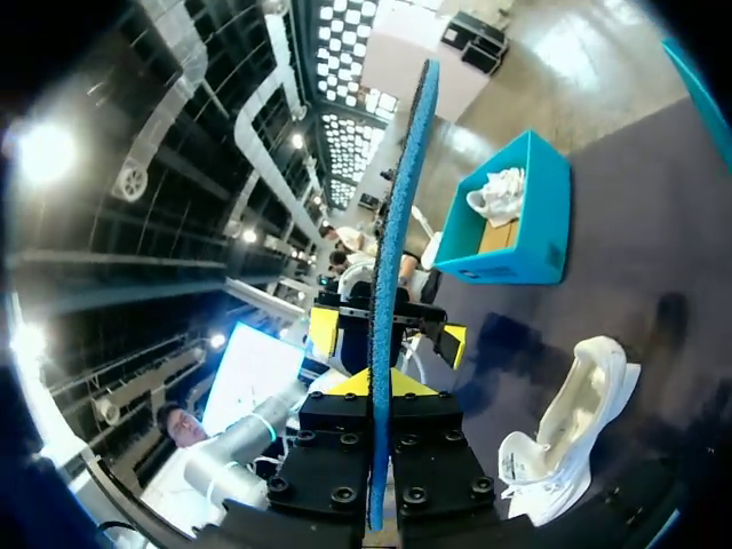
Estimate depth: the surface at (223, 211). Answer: Approximately 5241 millimeters.
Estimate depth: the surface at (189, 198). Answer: Approximately 3784 millimeters.
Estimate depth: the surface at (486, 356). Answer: Approximately 513 millimeters.
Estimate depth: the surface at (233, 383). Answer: Approximately 1527 millimeters.
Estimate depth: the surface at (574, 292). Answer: Approximately 328 millimeters.
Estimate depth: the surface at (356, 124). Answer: Approximately 6624 millimeters.
